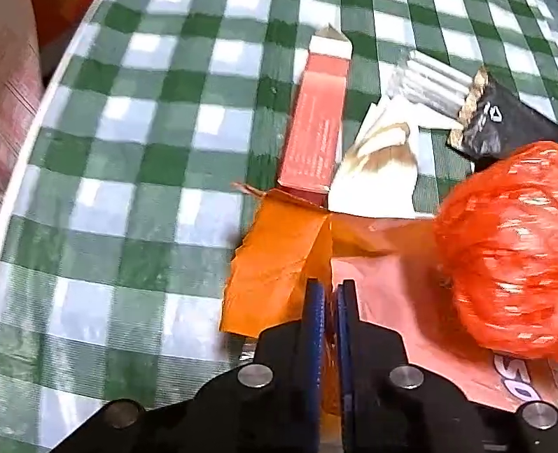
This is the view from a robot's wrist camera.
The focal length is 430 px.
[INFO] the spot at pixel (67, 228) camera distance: 21.2 centimetres
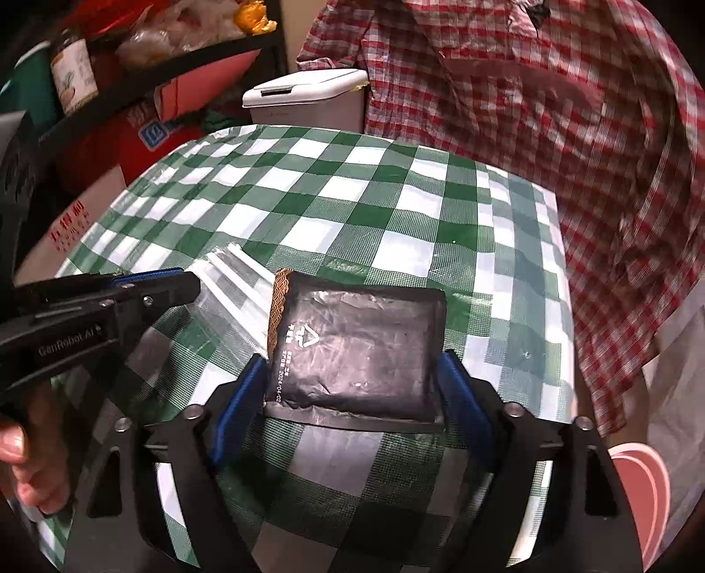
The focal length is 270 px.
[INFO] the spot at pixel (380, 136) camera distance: 53.7 centimetres
